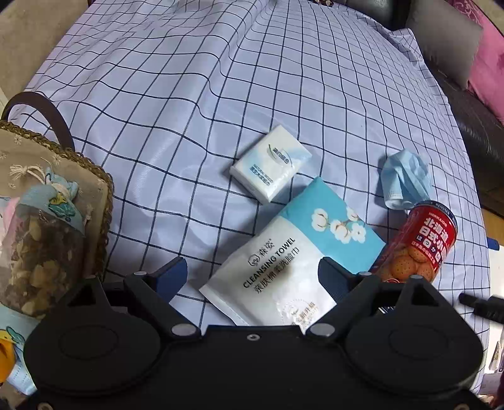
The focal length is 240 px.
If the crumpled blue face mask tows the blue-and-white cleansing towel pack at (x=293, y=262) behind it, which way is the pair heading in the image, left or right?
right

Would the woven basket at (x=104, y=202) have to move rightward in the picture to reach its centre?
yes

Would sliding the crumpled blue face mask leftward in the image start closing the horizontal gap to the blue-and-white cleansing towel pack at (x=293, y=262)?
yes

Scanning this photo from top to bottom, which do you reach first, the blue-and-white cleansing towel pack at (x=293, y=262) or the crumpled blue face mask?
the crumpled blue face mask

